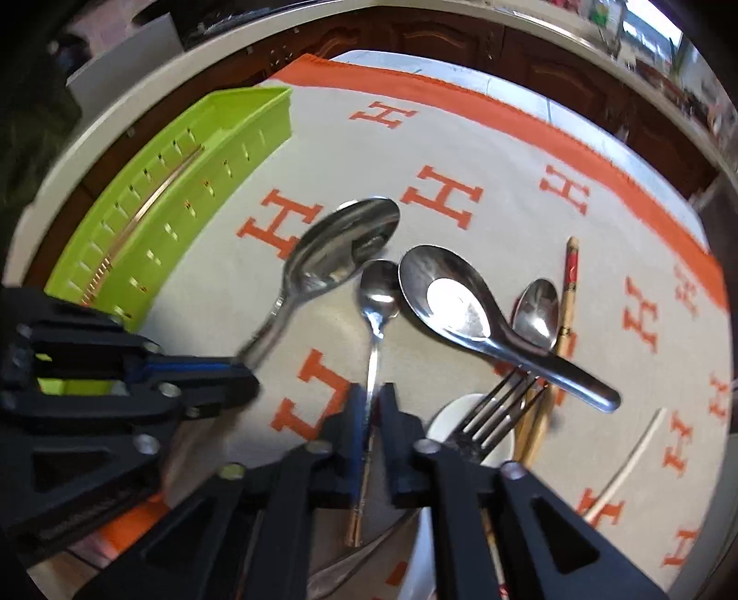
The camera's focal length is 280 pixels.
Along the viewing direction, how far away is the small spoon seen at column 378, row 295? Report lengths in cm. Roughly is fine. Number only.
14

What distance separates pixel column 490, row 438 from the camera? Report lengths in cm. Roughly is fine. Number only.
11

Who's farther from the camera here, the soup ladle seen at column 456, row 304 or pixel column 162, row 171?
pixel column 162, row 171

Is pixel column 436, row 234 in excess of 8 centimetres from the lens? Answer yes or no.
yes

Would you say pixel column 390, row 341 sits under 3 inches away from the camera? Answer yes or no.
no

